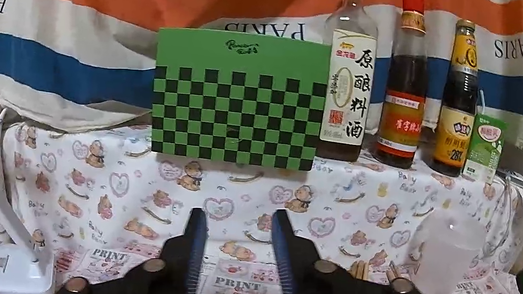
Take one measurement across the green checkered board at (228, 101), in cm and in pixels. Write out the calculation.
True size ≈ 17.2 cm
Edge pixels: (153, 96), (322, 109)
Size in pixels = √((322 - 153)² + (109 - 96)²) = 169 px
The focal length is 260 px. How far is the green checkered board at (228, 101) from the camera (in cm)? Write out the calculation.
Depth = focal length · true size / size in pixels = 260 · 17.2 / 169 = 26.5 cm
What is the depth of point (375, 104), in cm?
32.9
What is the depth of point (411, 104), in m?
0.29
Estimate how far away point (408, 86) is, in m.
0.29
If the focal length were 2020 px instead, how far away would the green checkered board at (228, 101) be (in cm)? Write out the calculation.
Depth = focal length · true size / size in pixels = 2020 · 17.2 / 169 = 205.6 cm
